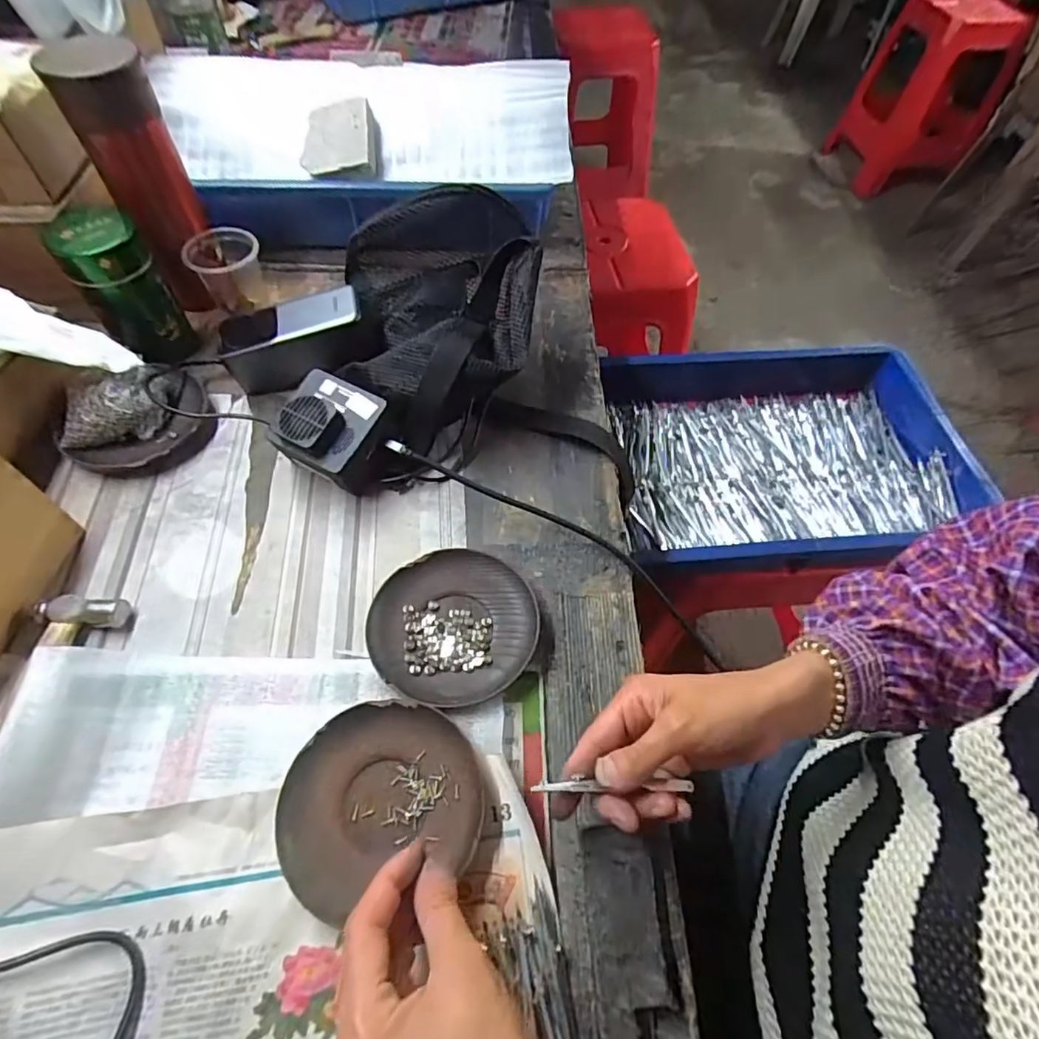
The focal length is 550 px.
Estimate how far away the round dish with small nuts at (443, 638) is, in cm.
39.8
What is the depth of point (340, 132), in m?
0.551
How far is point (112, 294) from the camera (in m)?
0.458
